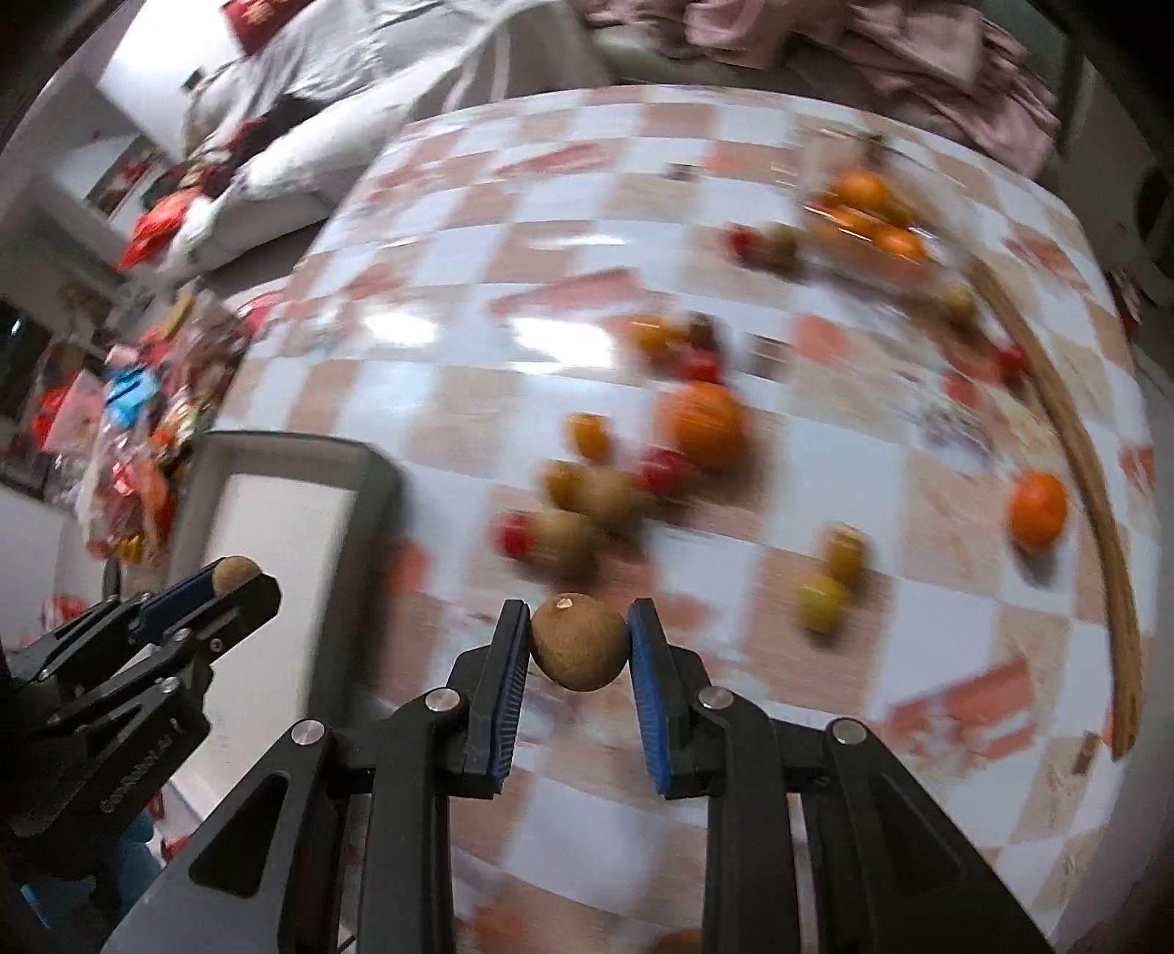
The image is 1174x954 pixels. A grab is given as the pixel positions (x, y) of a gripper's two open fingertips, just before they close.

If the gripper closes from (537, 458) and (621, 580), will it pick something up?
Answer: Yes

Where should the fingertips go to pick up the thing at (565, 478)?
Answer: [[576, 598], [640, 436]]

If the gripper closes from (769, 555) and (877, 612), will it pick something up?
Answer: Yes

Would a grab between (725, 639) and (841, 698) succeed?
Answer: No

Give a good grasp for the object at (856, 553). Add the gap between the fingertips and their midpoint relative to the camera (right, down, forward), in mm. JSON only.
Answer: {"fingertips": [[785, 556], [867, 604]], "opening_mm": 43, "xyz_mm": [104, 33, 164]}

